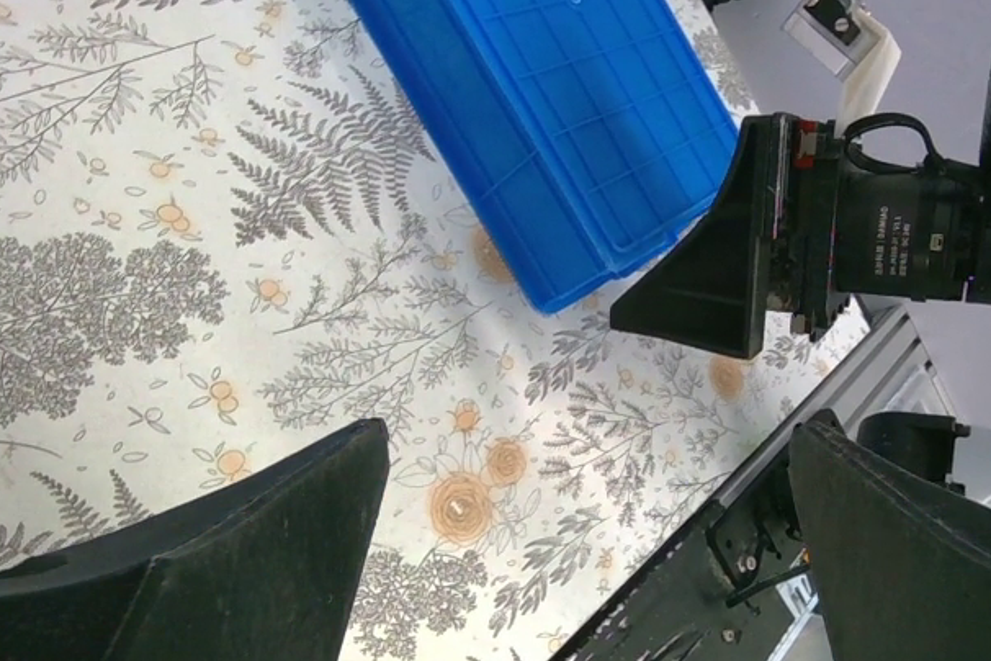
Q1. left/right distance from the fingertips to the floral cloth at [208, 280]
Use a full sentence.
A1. To line the gripper up with the floral cloth, it needs to move 0.202 m to the left.

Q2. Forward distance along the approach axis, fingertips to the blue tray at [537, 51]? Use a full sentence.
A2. The approach depth from the fingertips to the blue tray is about 0.336 m.

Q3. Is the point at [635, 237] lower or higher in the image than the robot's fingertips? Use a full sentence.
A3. The point at [635, 237] is higher in the image.

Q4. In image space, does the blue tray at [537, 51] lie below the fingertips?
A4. No.

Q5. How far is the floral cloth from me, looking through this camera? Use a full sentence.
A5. Measured from the camera, the floral cloth is 0.363 m away.

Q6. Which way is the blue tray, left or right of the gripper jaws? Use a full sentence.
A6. To reach the blue tray, the hand has to go left.

